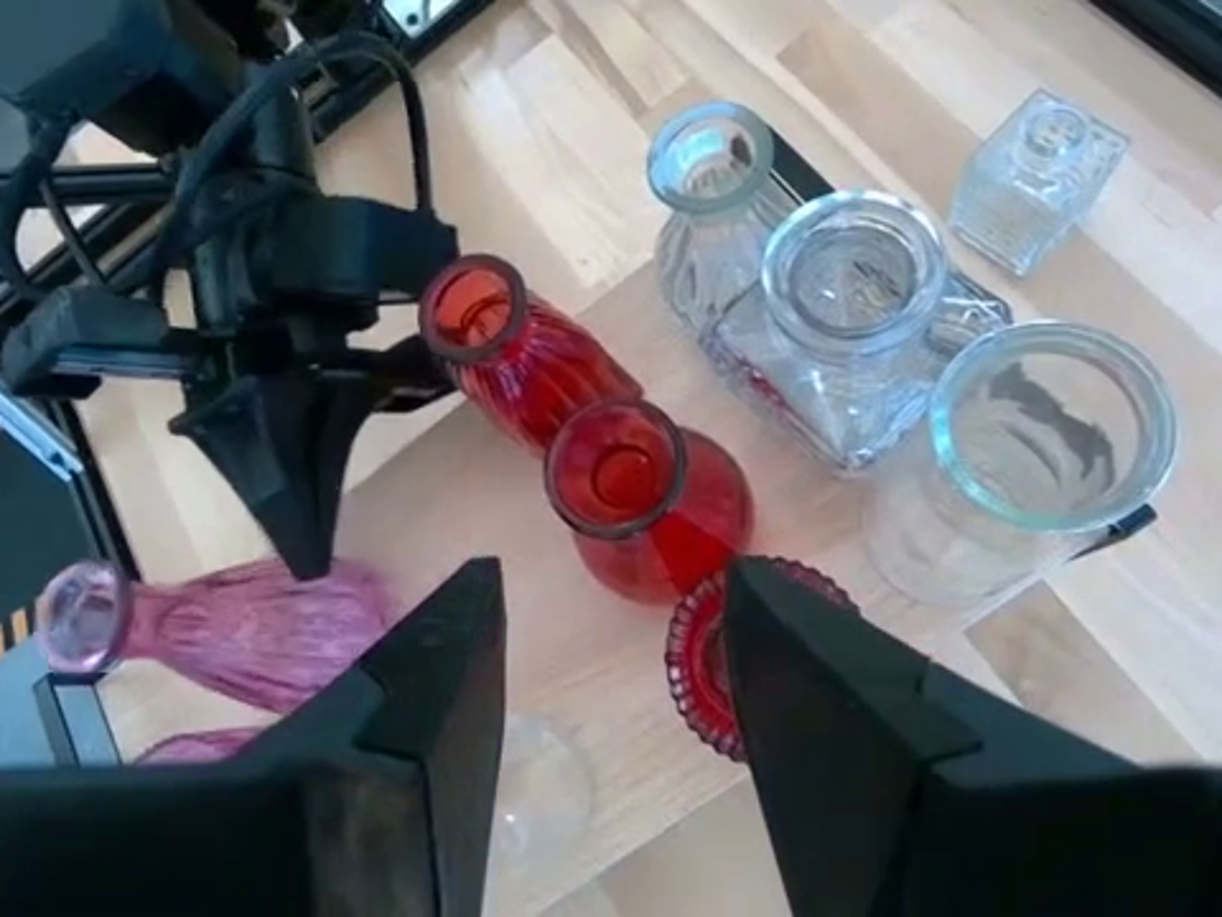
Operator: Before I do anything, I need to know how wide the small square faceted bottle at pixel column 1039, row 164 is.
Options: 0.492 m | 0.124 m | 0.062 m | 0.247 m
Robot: 0.062 m
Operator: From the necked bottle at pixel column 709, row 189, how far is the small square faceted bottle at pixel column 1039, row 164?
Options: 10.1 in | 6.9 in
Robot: 10.1 in
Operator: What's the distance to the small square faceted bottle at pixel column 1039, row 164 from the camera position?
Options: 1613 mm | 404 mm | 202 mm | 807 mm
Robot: 404 mm
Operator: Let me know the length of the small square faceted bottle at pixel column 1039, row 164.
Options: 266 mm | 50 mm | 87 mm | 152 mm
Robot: 87 mm
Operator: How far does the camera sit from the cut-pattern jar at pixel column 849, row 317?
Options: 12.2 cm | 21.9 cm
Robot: 21.9 cm
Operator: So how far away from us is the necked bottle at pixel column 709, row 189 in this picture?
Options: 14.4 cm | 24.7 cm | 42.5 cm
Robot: 24.7 cm
